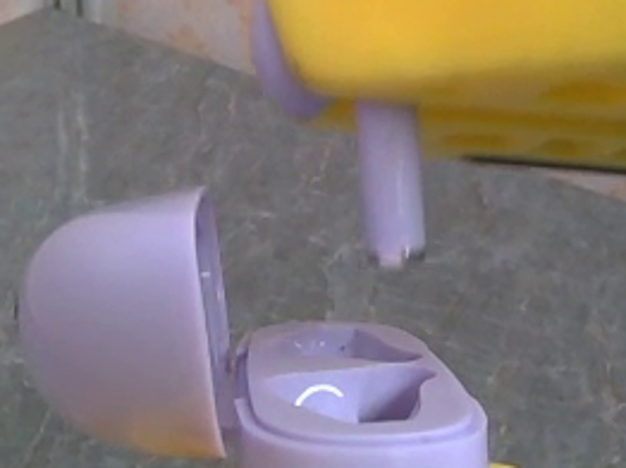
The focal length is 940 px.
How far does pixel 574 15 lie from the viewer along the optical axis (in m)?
0.074

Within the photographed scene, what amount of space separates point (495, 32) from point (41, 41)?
29.63 inches

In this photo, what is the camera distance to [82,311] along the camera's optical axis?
73 mm

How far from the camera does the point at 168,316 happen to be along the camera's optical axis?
0.227ft

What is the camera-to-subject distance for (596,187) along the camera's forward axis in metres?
0.701

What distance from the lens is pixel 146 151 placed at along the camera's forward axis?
64.3cm

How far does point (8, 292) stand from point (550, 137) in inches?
17.47

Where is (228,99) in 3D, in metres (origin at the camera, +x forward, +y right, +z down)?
(0.721, -0.064, -0.104)

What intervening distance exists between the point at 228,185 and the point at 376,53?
0.538 metres

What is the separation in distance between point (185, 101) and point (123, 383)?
25.71 inches

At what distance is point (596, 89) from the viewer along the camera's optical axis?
0.084 m

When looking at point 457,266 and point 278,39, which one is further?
point 457,266

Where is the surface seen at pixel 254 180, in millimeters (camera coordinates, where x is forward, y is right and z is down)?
(627, -38, -36)

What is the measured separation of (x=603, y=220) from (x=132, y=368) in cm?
59.1

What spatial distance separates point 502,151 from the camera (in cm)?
11.8

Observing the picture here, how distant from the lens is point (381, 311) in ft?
1.722

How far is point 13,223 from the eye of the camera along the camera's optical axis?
562 millimetres

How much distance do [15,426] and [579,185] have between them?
0.443m

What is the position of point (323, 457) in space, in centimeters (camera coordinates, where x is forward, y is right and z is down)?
(6.8, 0.1, 1.6)
